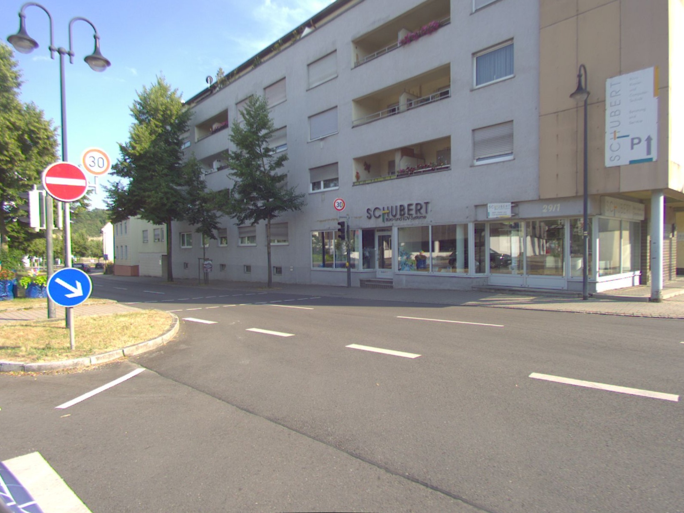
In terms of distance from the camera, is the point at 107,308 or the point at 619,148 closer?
the point at 619,148

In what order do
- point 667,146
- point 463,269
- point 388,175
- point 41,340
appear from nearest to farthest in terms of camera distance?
1. point 41,340
2. point 667,146
3. point 463,269
4. point 388,175

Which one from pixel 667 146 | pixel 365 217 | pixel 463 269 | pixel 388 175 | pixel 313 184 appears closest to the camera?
pixel 667 146

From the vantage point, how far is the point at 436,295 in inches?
633

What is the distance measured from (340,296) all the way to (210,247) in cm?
1773

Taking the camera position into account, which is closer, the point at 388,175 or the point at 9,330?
the point at 9,330

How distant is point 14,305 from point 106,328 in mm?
9122

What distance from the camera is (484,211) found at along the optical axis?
625 inches

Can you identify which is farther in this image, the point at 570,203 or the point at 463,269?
the point at 463,269

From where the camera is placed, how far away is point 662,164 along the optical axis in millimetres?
11728

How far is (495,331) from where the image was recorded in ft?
28.4

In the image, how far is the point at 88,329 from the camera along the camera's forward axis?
8.89 metres

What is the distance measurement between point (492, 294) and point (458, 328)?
7004 mm

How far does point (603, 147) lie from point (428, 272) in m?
7.48

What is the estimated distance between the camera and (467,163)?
1620 centimetres

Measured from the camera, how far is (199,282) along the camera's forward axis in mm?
28277

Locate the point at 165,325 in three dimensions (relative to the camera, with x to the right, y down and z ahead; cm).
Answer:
(-391, 149, 933)

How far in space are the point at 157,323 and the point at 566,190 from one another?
40.5ft

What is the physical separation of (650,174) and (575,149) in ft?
7.00

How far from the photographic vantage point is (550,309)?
1217 centimetres

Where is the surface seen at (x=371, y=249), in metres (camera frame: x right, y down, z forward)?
(1.49, -0.35, 22.21)

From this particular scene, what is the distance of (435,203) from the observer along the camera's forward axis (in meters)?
17.3

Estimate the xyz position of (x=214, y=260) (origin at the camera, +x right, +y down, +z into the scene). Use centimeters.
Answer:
(-966, 25, 3202)
